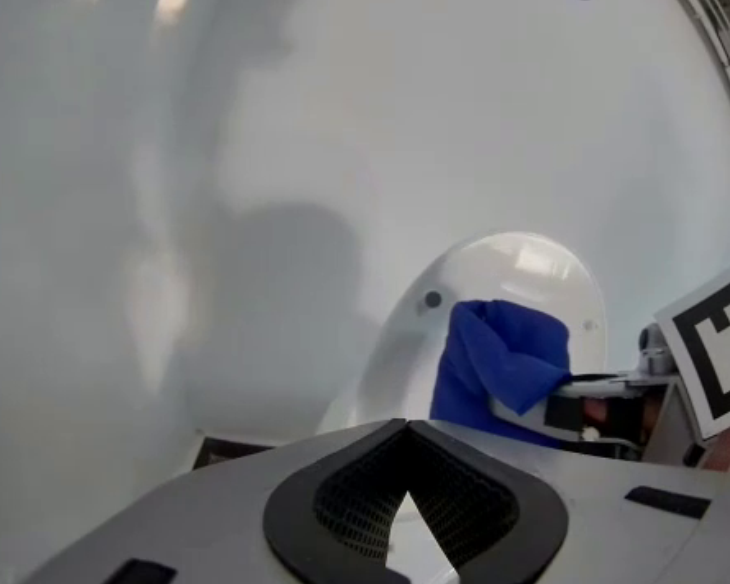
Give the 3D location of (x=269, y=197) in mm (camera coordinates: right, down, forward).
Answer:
(-188, -183, 463)

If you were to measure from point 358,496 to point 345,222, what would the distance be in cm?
47.1

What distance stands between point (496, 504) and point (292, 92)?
0.582m

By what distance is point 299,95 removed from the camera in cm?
39.8

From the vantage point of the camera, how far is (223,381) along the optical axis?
1.948ft

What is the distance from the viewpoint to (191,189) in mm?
437

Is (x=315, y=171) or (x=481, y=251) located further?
(x=315, y=171)

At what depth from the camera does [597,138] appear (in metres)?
0.440

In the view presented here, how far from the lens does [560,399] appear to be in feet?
0.400

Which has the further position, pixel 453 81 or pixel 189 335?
pixel 189 335

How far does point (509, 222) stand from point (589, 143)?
1.166 feet

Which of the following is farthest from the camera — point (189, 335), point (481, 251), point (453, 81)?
point (189, 335)

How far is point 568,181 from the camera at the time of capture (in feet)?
1.583

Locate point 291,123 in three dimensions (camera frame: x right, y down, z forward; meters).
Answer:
(-0.146, -0.315, 0.416)

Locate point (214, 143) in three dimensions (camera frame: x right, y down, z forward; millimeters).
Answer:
(-297, -284, 413)

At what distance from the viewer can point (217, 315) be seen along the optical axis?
1.756 ft

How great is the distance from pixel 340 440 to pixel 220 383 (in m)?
0.651

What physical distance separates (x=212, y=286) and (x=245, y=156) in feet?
0.907

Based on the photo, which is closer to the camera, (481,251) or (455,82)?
(481,251)

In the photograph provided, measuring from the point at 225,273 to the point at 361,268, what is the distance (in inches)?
11.50

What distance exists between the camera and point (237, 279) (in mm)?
513

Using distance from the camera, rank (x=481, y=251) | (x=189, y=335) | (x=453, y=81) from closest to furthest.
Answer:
1. (x=481, y=251)
2. (x=453, y=81)
3. (x=189, y=335)

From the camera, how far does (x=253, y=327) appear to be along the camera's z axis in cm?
55.2
